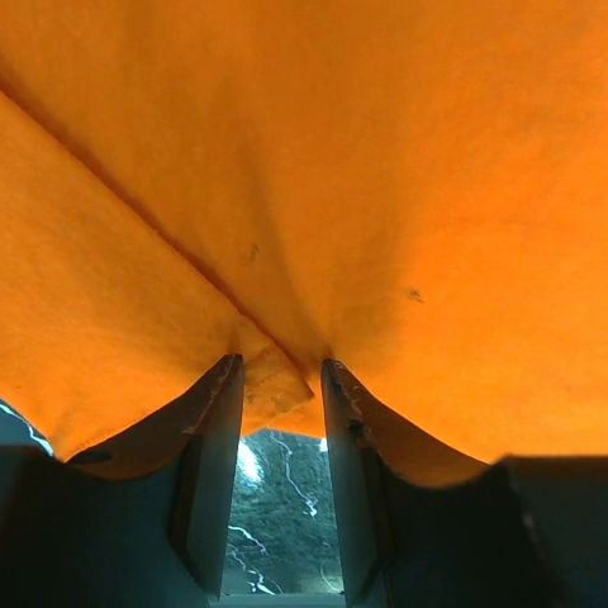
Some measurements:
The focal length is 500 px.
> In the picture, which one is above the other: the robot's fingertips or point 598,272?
Point 598,272.
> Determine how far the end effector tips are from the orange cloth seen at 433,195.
67 millimetres.
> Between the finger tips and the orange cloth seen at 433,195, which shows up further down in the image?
The finger tips.
